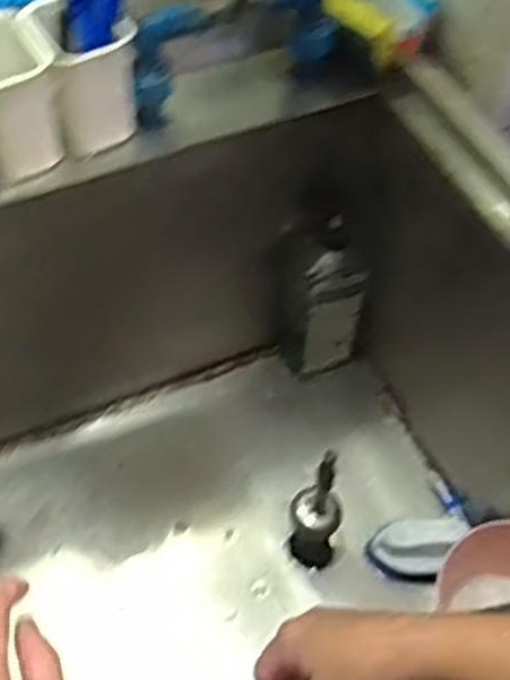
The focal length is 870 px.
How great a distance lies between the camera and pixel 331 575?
995 millimetres

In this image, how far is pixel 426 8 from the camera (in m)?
0.822

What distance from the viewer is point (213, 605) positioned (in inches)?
37.56

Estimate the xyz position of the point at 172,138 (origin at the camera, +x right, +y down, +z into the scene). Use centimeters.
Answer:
(-8.0, -19.5, 83.7)

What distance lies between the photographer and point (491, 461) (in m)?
1.122

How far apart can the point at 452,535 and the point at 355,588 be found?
12.4cm

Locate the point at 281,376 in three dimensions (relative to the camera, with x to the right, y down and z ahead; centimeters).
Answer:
(3.3, 4.6, 112.2)

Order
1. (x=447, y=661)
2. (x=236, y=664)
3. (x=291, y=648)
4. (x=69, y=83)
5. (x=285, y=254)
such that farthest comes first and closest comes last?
(x=285, y=254)
(x=236, y=664)
(x=69, y=83)
(x=291, y=648)
(x=447, y=661)

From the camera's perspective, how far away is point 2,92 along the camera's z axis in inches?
27.14

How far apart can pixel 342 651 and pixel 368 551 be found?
47.2 centimetres

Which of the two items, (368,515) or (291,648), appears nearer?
(291,648)

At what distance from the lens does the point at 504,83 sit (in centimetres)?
80.3

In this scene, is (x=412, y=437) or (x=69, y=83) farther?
(x=412, y=437)

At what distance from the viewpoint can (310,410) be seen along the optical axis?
1116mm

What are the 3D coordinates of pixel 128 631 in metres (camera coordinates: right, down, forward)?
(-0.133, 0.306, 0.935)

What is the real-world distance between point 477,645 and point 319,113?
0.564 meters

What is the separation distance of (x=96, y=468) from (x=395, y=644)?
2.028ft

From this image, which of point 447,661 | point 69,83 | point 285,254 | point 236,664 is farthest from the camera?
point 285,254

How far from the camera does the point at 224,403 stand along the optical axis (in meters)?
1.110

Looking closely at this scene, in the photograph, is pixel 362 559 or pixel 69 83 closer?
pixel 69 83

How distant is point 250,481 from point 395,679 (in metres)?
0.596

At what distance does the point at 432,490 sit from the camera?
106.7cm

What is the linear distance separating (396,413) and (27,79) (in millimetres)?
645
